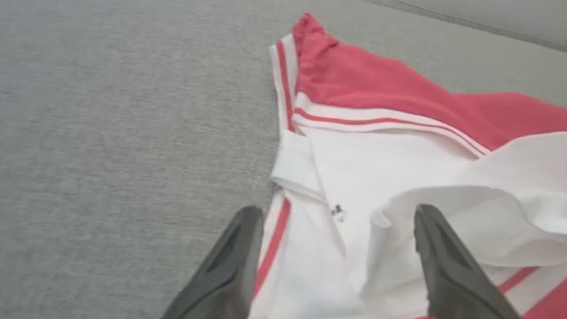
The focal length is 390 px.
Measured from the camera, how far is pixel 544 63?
1.079 ft

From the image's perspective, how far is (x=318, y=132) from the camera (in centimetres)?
17.9

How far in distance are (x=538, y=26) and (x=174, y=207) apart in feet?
2.094

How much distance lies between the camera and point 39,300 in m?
0.125

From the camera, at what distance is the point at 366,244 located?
138 mm

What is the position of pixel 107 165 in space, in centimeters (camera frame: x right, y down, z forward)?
(-6.8, 0.3, 16.4)

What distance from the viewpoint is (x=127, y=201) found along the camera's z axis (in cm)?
15.3

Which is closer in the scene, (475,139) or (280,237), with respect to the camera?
(280,237)

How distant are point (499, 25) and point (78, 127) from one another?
1.921 ft

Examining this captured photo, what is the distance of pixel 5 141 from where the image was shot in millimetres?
166

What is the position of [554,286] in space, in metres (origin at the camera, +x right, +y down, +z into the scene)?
(0.106, 0.049, 0.136)

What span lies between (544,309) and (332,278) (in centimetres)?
8.3

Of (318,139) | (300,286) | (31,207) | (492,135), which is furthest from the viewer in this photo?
(492,135)

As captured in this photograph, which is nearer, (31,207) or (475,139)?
(31,207)

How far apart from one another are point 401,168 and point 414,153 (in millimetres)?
14

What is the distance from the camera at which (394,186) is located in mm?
160

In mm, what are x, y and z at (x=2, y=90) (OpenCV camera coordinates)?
(-122, -30, 187)

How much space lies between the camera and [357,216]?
14.7 cm

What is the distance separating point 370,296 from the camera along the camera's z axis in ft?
0.403

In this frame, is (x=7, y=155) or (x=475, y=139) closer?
(x=7, y=155)

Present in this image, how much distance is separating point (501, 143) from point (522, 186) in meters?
0.061

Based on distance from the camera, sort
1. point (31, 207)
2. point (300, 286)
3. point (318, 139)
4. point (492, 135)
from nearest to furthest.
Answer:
point (300, 286) → point (31, 207) → point (318, 139) → point (492, 135)

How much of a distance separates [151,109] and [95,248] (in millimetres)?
74
